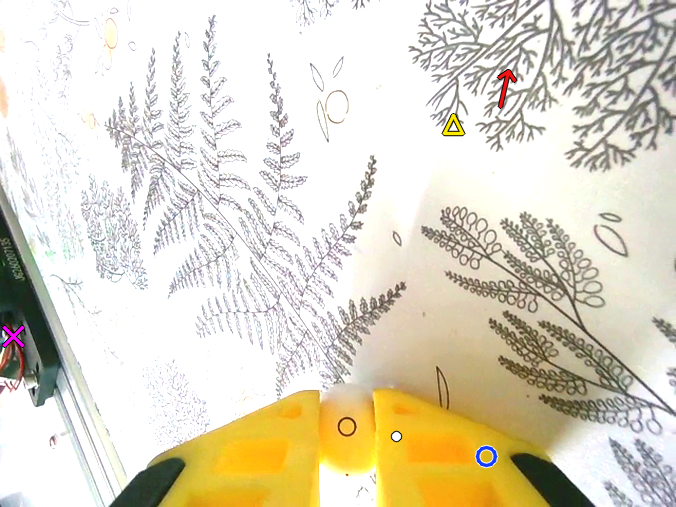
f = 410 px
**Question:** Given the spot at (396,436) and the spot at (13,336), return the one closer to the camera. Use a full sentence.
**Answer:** Between the spot at (396,436) and the spot at (13,336), the one more in the foreground is the spot at (396,436).

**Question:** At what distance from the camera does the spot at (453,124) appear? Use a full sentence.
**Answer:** The camera sees the spot at (453,124) at a depth of 78 mm.

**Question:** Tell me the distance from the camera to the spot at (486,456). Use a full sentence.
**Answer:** Relative to the camera, the spot at (486,456) sits at a depth of 63 mm.

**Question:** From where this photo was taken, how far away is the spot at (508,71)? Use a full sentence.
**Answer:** In camera coordinates, the spot at (508,71) has a depth of 70 mm.

